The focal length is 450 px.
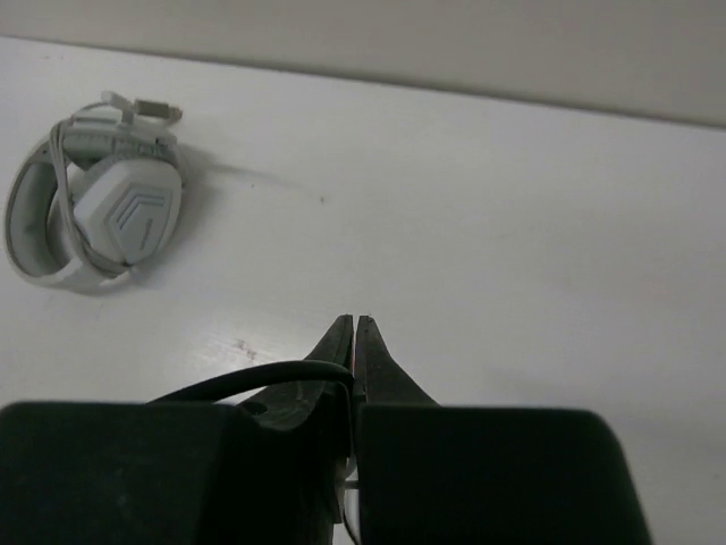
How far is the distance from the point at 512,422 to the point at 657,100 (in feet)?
1.551

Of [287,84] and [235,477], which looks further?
[287,84]

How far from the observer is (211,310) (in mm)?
445

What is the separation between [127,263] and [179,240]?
0.056m

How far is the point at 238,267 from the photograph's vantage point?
454 millimetres

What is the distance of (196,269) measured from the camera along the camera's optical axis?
46.1 centimetres

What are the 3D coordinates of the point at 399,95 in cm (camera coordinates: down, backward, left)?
(-18.7, -47.9, -2.9)

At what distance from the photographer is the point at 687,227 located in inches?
15.48

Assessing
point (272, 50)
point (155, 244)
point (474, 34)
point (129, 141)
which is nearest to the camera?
point (474, 34)

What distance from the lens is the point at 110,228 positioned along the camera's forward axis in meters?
0.401

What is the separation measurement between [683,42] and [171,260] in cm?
49.6

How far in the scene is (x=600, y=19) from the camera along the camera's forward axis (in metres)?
0.336

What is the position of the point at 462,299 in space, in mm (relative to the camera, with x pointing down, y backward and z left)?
(27, -408, -82)

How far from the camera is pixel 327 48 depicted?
18.09 inches

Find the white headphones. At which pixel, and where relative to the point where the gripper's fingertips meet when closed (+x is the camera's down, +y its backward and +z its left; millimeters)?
(102, 210), offset (-71, -242, 234)

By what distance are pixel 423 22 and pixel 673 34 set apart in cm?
19.5

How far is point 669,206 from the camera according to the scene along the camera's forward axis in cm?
40.1

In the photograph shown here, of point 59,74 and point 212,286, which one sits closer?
point 212,286

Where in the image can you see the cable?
(248, 380)
